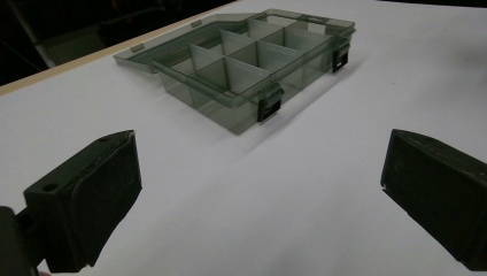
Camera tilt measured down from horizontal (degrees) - 41 degrees
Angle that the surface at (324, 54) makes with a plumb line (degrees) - 4 degrees
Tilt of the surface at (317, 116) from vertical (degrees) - 90 degrees
